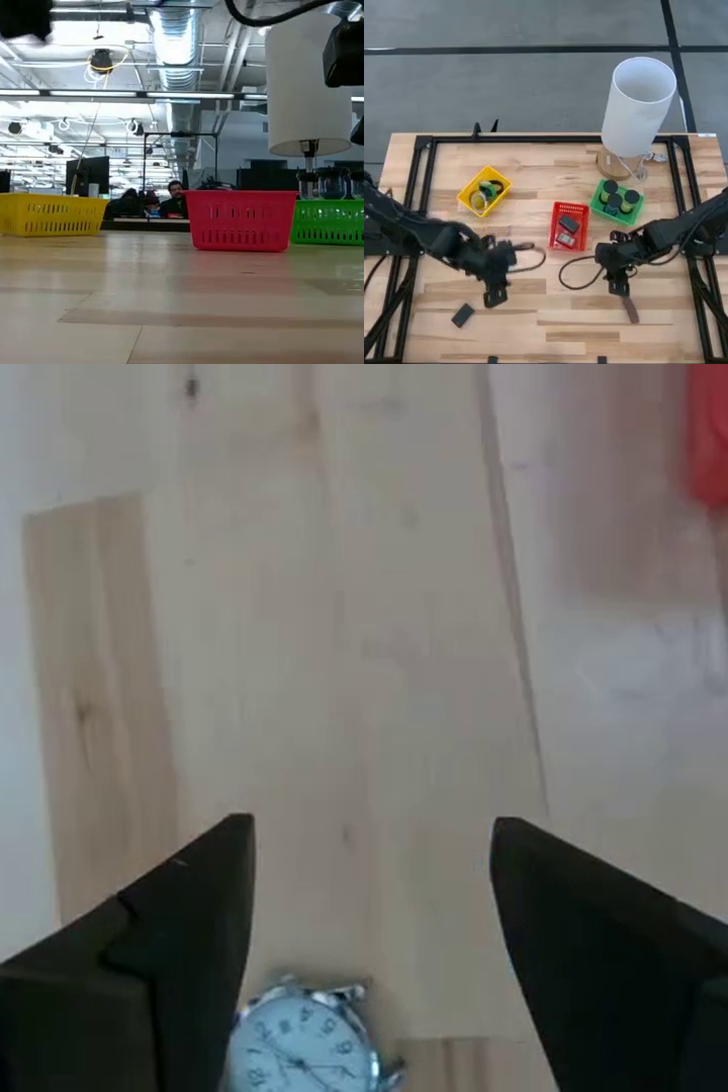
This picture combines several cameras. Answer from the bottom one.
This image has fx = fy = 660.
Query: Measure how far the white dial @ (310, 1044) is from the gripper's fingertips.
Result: about 77 millimetres
